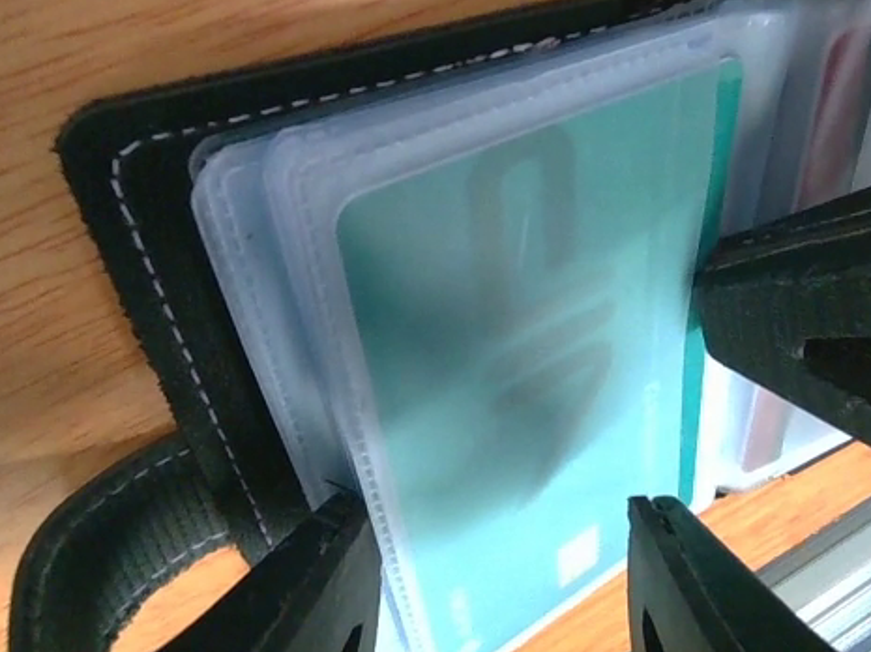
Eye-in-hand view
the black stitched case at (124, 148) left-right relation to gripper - Left.
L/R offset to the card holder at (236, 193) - Left by 2.5 centimeters.
